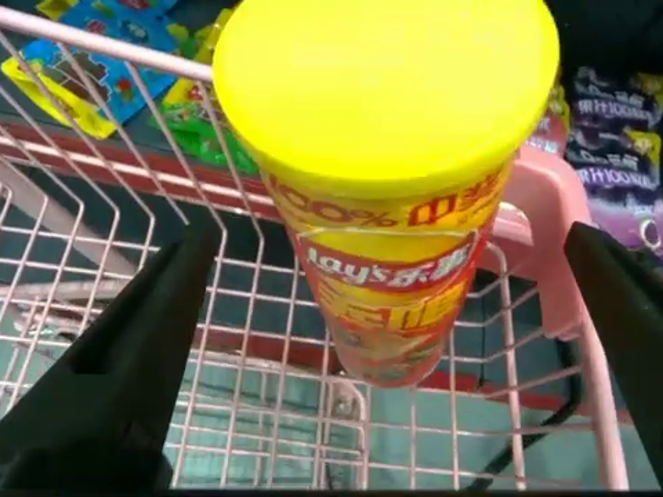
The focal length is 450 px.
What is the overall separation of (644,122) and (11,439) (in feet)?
2.013

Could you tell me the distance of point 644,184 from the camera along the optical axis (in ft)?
1.510

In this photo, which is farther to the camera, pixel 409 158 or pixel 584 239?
pixel 584 239

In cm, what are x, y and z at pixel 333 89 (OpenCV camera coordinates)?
(0.1, -3.1, 8.9)

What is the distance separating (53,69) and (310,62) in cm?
41.6

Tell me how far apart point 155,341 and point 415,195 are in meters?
0.058

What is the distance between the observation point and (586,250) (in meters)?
0.111

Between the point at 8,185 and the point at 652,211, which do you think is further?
the point at 652,211

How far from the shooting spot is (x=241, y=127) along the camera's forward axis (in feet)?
0.300

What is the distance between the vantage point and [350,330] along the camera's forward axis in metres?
0.167

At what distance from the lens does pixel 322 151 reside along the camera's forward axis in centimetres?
8.5

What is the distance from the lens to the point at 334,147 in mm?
85

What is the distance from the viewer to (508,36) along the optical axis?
0.087m

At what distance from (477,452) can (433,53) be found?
37.05 inches

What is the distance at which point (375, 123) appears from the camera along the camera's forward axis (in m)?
0.085

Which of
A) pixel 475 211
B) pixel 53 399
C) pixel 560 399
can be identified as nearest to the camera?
pixel 53 399

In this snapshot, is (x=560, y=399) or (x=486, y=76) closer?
(x=486, y=76)

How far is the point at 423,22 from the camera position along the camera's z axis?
3.57 inches

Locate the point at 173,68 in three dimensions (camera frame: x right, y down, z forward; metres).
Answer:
(-0.065, -0.075, 0.193)

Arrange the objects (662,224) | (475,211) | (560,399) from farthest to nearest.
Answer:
(560,399) → (662,224) → (475,211)

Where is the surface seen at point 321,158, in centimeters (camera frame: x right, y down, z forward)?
(-0.2, -1.7, 8.5)

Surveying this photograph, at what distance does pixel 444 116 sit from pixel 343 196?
0.024m

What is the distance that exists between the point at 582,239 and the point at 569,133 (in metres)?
0.443
